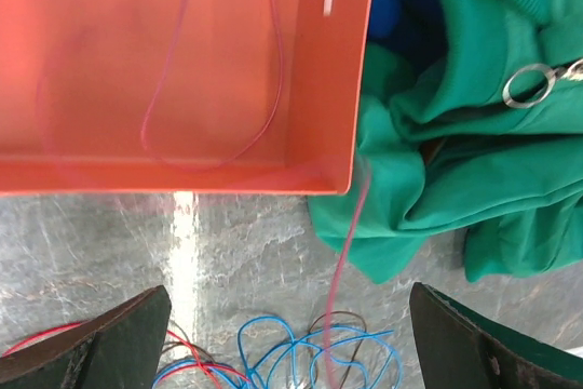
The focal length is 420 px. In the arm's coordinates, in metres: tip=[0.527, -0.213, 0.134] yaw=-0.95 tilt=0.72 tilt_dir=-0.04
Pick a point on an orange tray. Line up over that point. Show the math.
Orange tray: at (347, 111)
Spot straight below the gripper: (195, 217)
Error right in the picture ≈ 0.060 m
Error up in the picture ≈ 0.059 m
Picture right, in the arm's axes = (cos(yaw), sin(yaw)) = (cos(-0.95), sin(-0.95)) = (0.582, -0.813)
Picture up, in the arm's axes = (-sin(yaw), cos(yaw)) = (0.813, 0.582)
Move = error right × picture right + error up × picture up = 0.060 × (0.582, -0.813) + 0.059 × (0.813, 0.582) = (0.083, -0.014) m
New position = tip + move = (0.527, -0.213) + (0.083, -0.014) = (0.610, -0.227) m
Length of the move = √(0.083² + (-0.014)²) = 0.084 m
Lined up already (within 0.02 m)? 0.084 ≥ 0.02, so no
